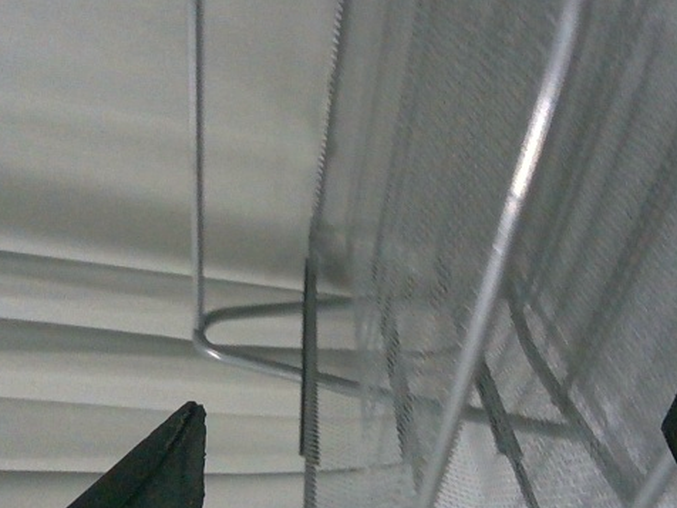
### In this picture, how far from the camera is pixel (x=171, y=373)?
52.4 centimeters

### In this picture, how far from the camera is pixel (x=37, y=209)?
44.5 centimeters

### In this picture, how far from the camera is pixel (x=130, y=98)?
42.2 centimeters

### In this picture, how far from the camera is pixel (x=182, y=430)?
8.9 centimeters

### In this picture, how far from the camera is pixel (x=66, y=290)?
46.2 centimeters

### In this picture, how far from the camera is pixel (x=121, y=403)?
53.3 centimeters

